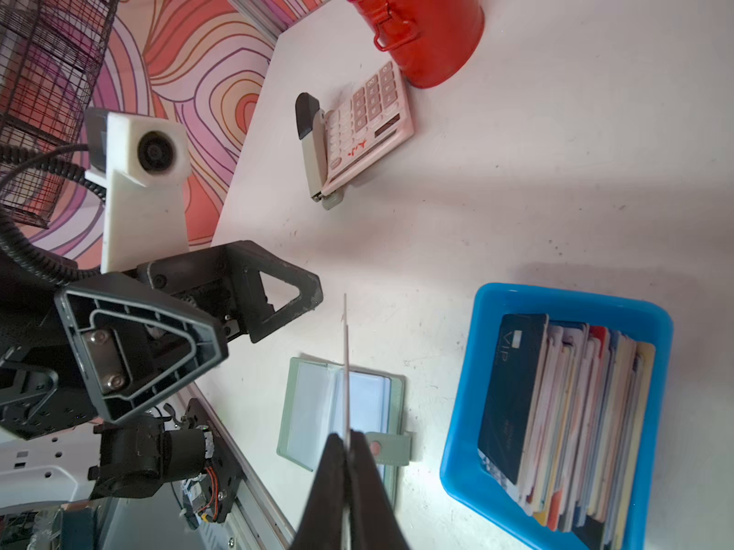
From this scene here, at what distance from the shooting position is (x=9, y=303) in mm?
156

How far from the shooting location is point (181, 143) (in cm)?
16.9

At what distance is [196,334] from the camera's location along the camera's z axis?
0.12 meters

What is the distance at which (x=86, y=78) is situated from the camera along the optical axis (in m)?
0.47

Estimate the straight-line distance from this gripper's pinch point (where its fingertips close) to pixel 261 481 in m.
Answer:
0.36

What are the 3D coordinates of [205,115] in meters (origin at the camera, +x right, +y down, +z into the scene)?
(-0.354, -0.326, 0.641)

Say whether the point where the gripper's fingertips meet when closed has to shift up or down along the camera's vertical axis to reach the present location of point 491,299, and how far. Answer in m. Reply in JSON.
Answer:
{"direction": "up", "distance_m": 0.034}

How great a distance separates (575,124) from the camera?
0.815 ft

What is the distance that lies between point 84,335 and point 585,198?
0.31 meters

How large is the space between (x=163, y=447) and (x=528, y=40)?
59.9 cm

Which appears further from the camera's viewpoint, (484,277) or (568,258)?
(484,277)

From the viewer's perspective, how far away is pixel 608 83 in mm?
241

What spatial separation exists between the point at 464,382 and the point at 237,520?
361mm

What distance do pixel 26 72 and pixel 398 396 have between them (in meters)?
0.69

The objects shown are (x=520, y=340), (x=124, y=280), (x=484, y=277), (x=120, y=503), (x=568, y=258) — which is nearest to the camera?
(x=124, y=280)

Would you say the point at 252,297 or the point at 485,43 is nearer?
the point at 252,297

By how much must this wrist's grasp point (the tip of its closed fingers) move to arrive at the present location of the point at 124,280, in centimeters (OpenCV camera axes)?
(-10.2, -4.8, 3.8)

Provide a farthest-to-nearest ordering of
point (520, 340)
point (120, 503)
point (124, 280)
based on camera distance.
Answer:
point (120, 503)
point (520, 340)
point (124, 280)

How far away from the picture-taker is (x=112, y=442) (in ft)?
1.12

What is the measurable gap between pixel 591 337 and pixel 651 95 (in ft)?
0.54

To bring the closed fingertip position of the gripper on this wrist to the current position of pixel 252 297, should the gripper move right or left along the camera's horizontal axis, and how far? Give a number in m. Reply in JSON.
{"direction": "left", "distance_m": 0.068}

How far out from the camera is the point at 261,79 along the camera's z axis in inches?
28.06

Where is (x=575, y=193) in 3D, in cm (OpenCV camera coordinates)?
(14.9, -5.5, 23.7)

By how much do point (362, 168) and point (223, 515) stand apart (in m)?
0.45

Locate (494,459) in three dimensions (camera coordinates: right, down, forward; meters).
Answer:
(0.077, 0.106, 0.197)

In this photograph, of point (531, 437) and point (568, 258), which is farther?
point (568, 258)

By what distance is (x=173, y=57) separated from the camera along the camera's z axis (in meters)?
0.58
